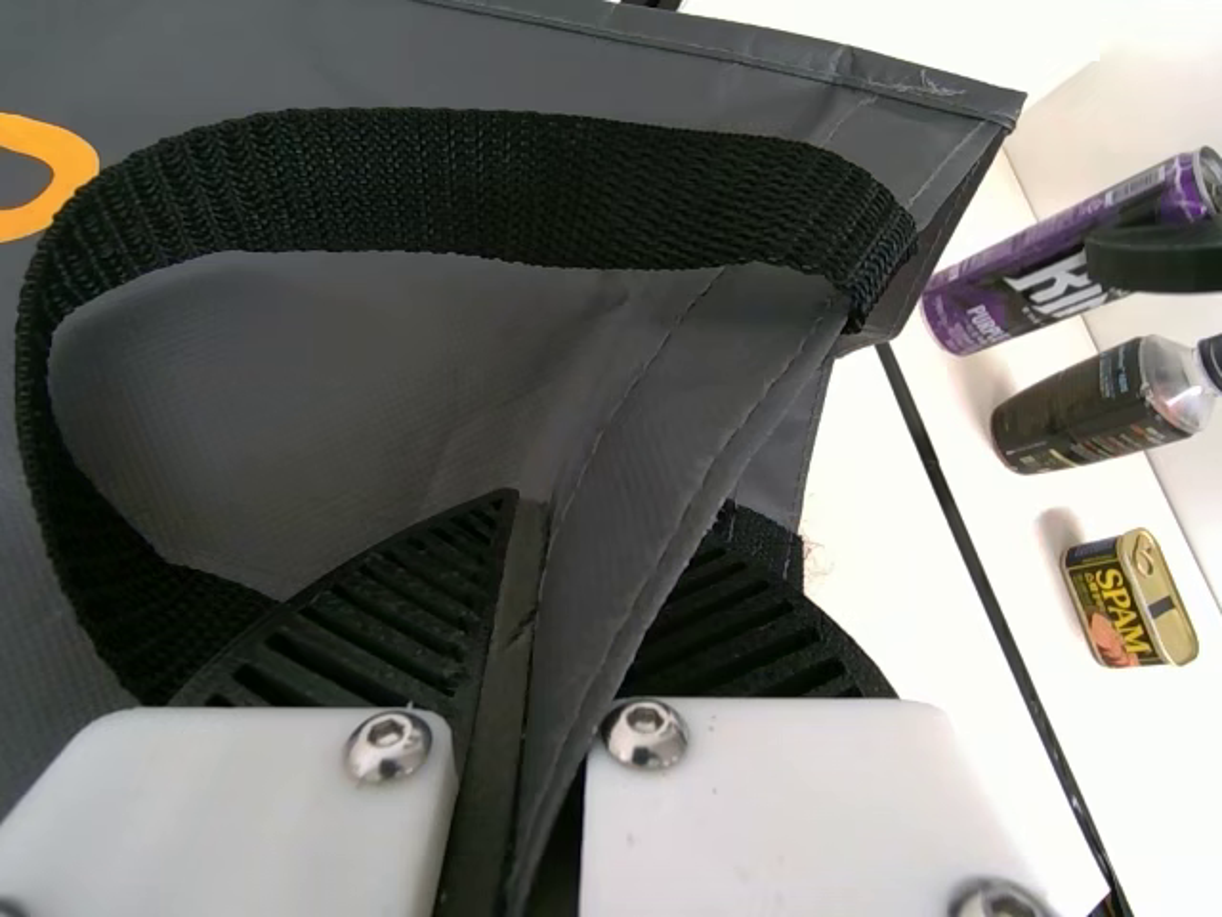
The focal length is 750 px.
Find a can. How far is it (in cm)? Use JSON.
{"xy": [1135, 619], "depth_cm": 53.5}
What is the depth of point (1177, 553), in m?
0.674
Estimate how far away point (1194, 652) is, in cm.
54.1
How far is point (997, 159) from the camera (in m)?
0.736
